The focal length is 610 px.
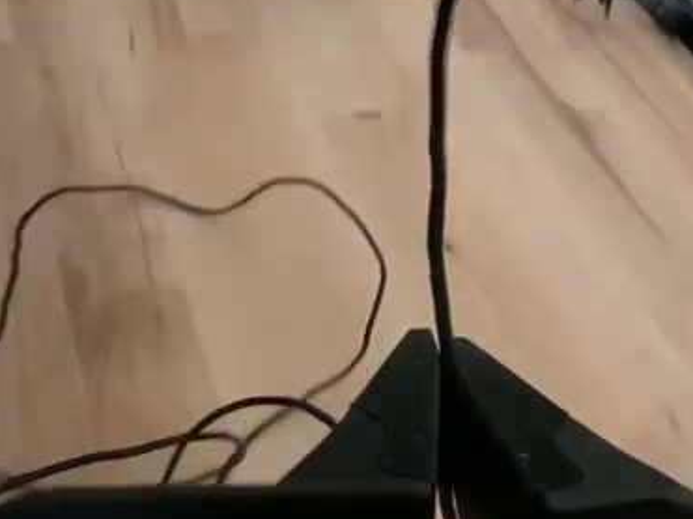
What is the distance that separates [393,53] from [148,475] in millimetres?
286

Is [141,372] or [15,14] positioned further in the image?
[15,14]

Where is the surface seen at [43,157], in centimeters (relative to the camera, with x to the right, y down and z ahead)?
(-13.5, -4.6, 27.8)

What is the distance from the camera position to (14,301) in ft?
0.78

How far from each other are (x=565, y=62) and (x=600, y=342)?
23.2 centimetres

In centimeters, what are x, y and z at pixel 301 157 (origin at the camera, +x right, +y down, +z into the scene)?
(-2.3, -5.3, 31.4)

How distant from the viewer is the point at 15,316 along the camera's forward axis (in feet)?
0.77

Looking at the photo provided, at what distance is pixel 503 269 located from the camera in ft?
0.99

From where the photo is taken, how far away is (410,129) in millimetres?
346

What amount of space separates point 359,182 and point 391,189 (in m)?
0.02

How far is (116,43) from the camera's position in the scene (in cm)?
33.1

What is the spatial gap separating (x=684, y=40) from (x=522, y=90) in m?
0.20

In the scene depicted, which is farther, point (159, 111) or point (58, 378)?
point (159, 111)

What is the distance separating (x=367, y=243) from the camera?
0.29 metres

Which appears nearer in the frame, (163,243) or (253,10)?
(163,243)

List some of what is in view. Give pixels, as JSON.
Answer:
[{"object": "wire", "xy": [436, 140]}]

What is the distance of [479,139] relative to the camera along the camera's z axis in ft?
1.17

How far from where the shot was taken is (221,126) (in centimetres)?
31.5
